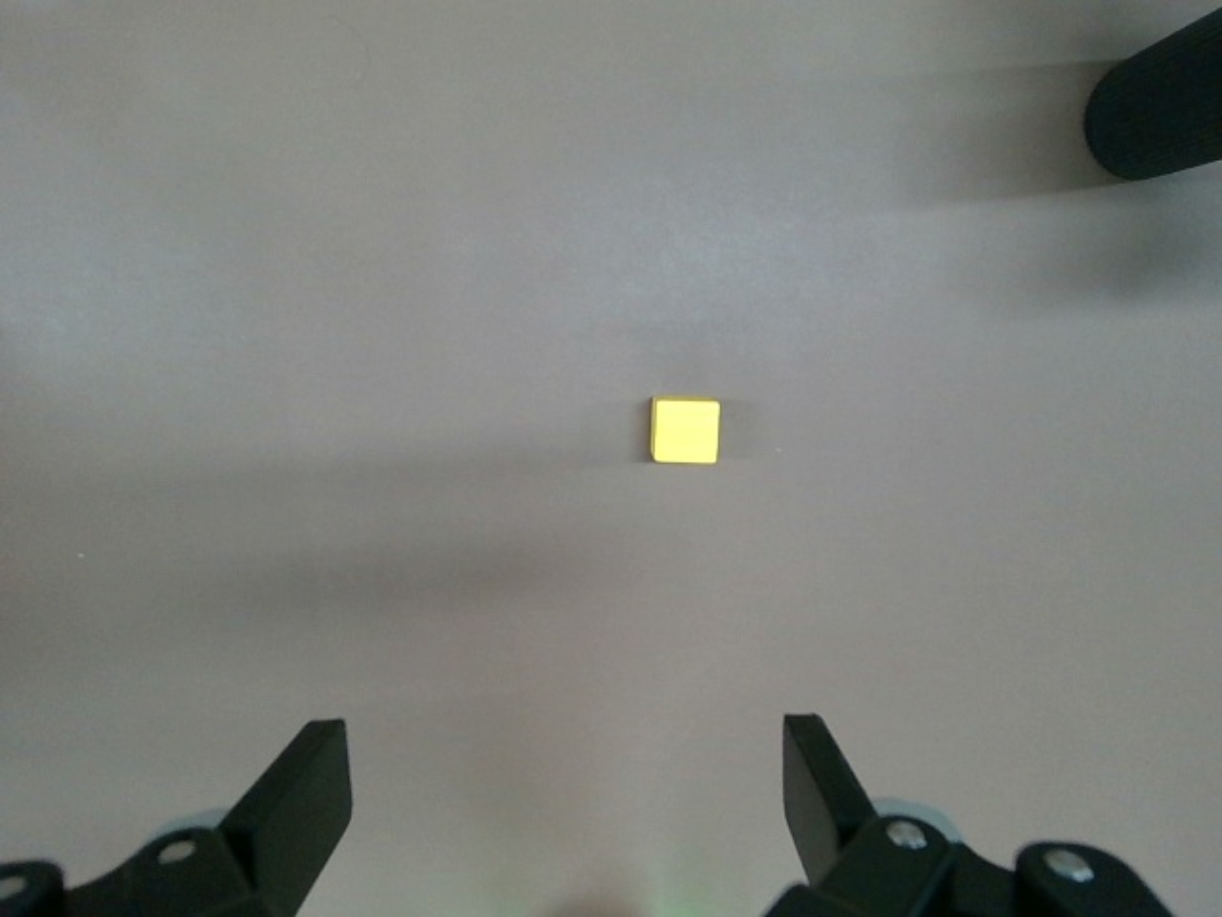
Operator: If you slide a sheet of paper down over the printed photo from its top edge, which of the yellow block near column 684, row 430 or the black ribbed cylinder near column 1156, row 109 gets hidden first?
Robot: the black ribbed cylinder
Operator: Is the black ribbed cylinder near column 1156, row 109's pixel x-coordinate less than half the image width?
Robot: no
